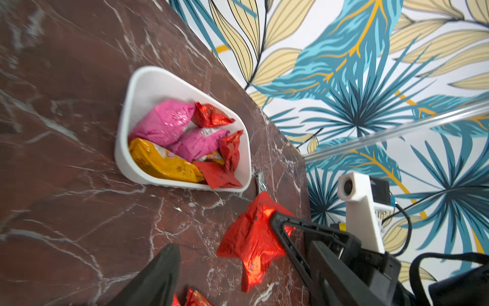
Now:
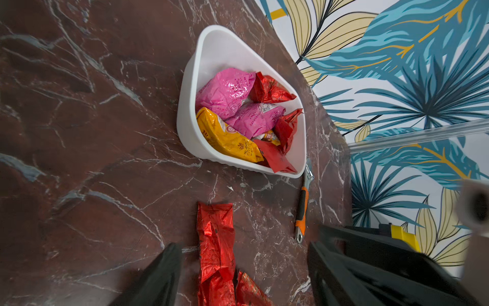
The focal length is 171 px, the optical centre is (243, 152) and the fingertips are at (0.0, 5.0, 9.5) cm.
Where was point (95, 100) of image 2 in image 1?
[21, 140]
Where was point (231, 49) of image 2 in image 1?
[168, 84]
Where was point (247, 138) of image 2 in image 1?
[187, 161]
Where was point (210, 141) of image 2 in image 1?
[148, 167]
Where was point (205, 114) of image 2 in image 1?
[139, 144]
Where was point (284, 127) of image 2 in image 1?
[223, 148]
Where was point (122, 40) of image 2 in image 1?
[55, 82]
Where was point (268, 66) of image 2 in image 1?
[206, 96]
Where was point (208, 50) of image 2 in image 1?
[145, 87]
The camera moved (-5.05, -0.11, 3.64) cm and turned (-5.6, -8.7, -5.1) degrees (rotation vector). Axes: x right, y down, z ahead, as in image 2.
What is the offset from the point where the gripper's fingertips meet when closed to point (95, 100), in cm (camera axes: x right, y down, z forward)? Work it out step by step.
In image 1: (21, 140)
Lens distortion: small
With the camera's turn undone = (21, 140) rotated by (5.6, 8.7, 5.1) degrees = (79, 110)
Parallax in x = 79 − 95 = -16 px
Pixels from centre = 79 − 243 = -164 px
Depth = (focal length × move right − pixels from centre × move ahead) / parallax = (171 × (-5.05) − (-164) × 3.64) / (-16) = (-863.55 − (-596.96)) / (-16) = -266.59 / (-16) = 16.7 cm
Right of the camera ≈ -14.6 cm
Down from the camera ≈ -4.7 cm
From the fingertips = (right, down, depth) − fingertips = (-14.6, -4.7, 16.7) − (0.0, 5.0, 9.5) = (-14.6, -9.7, 7.2) cm
Is that point where the fingertips would close? no
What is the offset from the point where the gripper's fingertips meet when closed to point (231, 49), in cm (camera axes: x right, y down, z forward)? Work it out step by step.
In image 1: (168, 84)
Lens distortion: small
With the camera's turn undone = (168, 84) rotated by (5.6, 8.7, 5.1) degrees = (201, 63)
Parallax in x = 201 − 231 = -30 px
Pixels from centre = 201 − 243 = -42 px
Depth = (focal length × move right − pixels from centre × move ahead) / parallax = (171 × (-5.05) − (-42) × 3.64) / (-30) = (-863.55 − (-152.88)) / (-30) = -710.67 / (-30) = 23.7 cm
Right of the camera ≈ -1.8 cm
Down from the camera ≈ -13.3 cm
From the fingertips = (right, down, depth) − fingertips = (-1.8, -13.3, 23.7) − (0.0, 5.0, 9.5) = (-1.8, -18.3, 14.2) cm
Is that point where the fingertips would close? no
